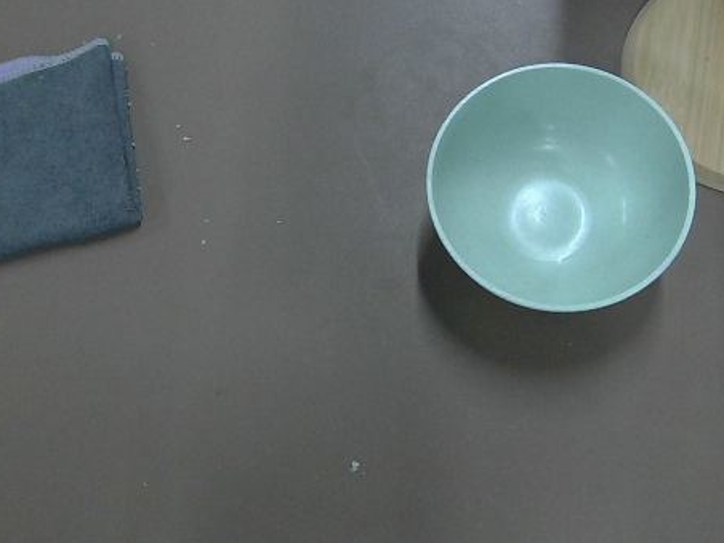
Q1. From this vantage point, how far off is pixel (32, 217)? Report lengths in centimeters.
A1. 44.3 cm

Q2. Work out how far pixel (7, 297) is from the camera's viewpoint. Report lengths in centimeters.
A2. 44.5 cm

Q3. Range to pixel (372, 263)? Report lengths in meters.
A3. 0.426 m

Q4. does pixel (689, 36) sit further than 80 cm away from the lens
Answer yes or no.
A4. no

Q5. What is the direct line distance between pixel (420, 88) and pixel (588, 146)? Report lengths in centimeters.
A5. 10.8 cm

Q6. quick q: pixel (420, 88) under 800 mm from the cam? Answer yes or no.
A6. yes

